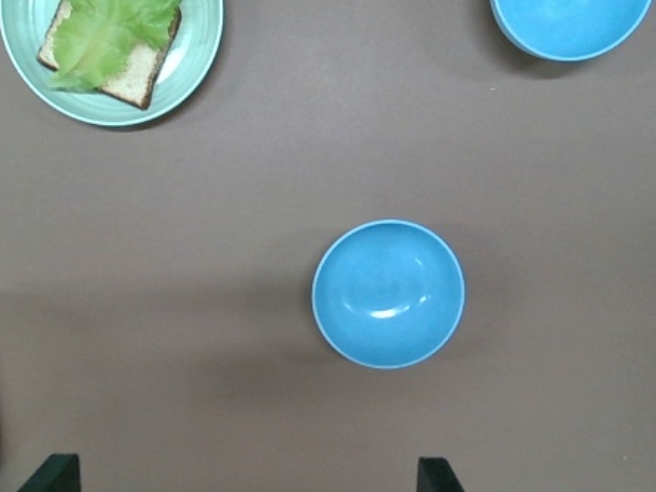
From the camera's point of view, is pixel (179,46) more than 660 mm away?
no
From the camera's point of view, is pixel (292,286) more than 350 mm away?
yes
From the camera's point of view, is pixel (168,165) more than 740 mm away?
no
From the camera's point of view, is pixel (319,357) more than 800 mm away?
no
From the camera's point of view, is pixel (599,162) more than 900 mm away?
no
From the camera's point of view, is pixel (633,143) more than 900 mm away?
no
